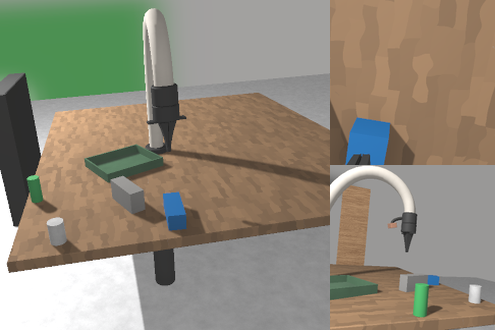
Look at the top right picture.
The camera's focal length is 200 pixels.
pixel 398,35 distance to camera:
9.8 in
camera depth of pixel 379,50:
9.9 in
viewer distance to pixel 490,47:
10.2 in
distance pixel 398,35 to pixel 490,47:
4.6 in
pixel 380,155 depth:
9.4 in
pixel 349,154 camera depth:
9.3 in
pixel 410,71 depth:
10.2 in
